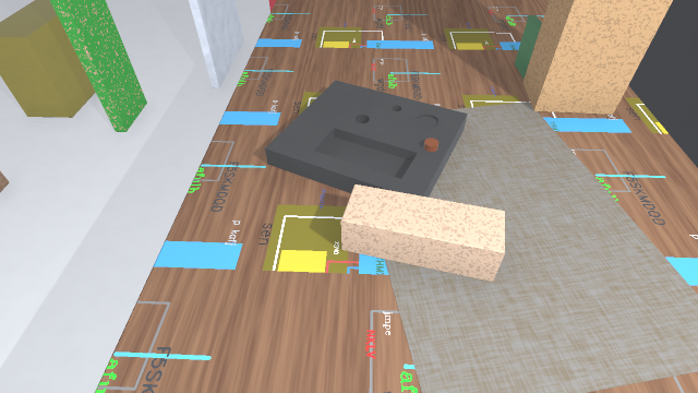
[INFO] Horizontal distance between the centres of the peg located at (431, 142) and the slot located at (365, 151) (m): 0.071
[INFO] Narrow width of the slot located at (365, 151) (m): 0.046
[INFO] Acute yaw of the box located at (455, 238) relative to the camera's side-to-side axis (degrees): 15
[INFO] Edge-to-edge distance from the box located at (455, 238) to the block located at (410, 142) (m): 0.012
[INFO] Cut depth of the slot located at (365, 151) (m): 0.013
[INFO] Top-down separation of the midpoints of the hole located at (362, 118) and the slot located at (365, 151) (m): 0.061
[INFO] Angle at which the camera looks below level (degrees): 45
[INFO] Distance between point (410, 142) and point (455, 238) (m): 0.152
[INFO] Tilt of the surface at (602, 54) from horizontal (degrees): 90
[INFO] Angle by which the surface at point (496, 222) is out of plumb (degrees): 90
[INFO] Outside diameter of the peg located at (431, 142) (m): 0.015
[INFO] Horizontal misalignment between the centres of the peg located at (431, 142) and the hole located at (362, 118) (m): 0.091
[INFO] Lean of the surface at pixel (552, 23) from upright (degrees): 0
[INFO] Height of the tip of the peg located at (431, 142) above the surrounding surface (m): 0.007
